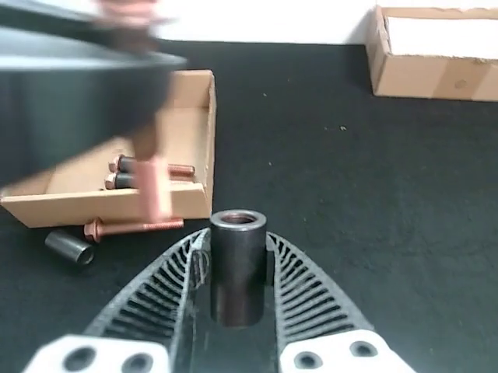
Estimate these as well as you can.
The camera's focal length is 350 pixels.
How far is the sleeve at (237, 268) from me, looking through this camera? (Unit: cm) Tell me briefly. The camera is separated from the sleeve at (237, 268) by 12.2 cm.
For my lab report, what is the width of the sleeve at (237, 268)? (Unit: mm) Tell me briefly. A gripper closing on the sleeve at (237, 268) needs an opening of about 20 mm.
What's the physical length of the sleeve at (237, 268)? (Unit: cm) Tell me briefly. In real life, the sleeve at (237, 268) is about 4.2 cm long.
